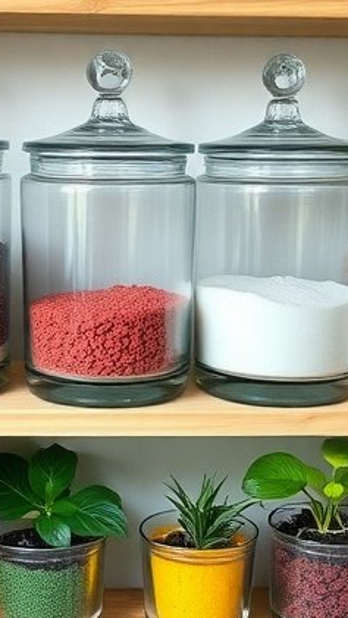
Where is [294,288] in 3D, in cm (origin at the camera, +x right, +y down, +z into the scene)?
(13, -2, 126)

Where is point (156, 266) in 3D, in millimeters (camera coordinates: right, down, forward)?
(-20, -46, 1292)

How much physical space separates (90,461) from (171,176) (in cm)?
38

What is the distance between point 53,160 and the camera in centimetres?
126

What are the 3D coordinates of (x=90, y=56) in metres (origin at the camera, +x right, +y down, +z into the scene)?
(-0.10, -0.29, 1.39)

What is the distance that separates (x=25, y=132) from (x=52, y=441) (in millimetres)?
373

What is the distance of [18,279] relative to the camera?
140 cm

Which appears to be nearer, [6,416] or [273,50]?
[6,416]

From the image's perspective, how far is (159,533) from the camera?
1.32m

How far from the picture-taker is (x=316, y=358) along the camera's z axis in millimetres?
1220

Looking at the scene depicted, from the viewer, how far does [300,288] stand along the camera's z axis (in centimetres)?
126

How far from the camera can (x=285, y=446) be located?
1457 millimetres

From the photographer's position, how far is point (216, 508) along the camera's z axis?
50.4 inches

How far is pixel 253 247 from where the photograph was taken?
4.36ft

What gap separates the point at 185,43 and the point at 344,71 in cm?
19

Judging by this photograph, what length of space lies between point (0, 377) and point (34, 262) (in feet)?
0.46

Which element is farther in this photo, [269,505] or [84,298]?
[269,505]

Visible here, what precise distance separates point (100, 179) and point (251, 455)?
417mm

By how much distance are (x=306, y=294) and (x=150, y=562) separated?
34cm

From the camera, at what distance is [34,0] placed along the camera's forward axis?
1154 millimetres

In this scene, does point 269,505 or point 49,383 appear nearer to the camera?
point 49,383
